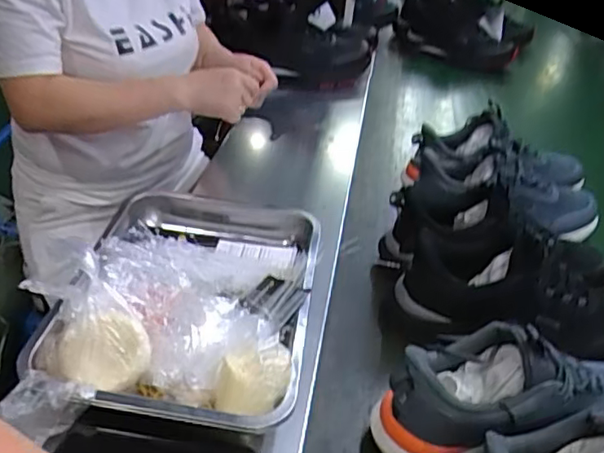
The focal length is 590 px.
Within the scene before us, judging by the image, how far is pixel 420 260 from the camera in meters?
0.688

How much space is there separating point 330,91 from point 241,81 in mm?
435

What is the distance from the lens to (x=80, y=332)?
53.0 cm

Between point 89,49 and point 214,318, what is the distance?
48.3 centimetres

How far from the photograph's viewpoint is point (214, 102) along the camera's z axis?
0.787 metres

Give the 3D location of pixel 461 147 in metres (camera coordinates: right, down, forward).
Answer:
(0.248, -0.123, 0.929)

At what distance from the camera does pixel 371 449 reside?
58.2cm

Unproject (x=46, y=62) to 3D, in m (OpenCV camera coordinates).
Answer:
(-0.323, -0.208, 0.733)

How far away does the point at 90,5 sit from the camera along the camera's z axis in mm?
1083

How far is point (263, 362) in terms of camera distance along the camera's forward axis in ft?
1.743

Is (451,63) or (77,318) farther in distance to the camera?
(451,63)

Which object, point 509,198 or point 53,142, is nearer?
point 509,198

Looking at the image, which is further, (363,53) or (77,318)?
(363,53)

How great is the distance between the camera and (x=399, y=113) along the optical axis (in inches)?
46.56

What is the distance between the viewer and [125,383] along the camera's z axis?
0.543m

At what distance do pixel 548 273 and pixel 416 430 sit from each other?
23.8cm

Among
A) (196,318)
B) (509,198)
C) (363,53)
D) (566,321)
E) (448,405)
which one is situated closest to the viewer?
(448,405)

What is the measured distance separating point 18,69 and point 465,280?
621 mm

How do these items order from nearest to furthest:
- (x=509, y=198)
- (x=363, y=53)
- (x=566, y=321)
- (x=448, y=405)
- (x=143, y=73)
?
(x=448, y=405) → (x=566, y=321) → (x=509, y=198) → (x=143, y=73) → (x=363, y=53)

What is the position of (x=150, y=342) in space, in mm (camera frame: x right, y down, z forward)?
(-147, 112, 564)

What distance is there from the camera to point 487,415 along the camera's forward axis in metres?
0.520

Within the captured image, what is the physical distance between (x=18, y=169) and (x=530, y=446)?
88.8 cm

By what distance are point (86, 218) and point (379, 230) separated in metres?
0.477
